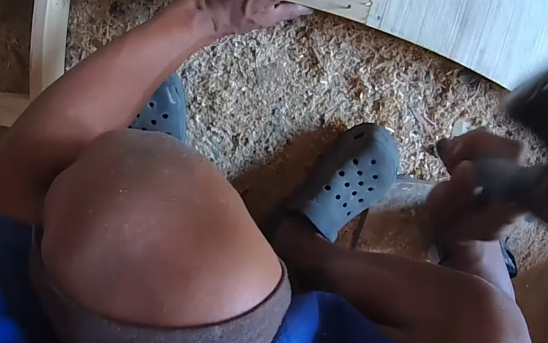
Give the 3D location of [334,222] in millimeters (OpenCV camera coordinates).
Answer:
(92, 77, 497)

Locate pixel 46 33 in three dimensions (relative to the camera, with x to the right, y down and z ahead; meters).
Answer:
(-0.319, -0.204, 0.363)

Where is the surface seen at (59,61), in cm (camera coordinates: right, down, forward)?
(-33.1, -18.0, 42.2)

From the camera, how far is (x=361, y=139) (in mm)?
488

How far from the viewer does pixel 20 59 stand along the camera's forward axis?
43.4 cm

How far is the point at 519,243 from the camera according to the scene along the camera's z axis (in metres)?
0.65

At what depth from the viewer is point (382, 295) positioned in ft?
0.87

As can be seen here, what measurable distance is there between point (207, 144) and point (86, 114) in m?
0.30

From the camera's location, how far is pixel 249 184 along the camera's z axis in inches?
22.27

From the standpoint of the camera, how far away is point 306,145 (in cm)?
53.3

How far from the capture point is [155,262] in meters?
0.10

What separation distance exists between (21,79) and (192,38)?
0.40 metres

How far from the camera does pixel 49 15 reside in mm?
353

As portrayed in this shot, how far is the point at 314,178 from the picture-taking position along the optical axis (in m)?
0.55
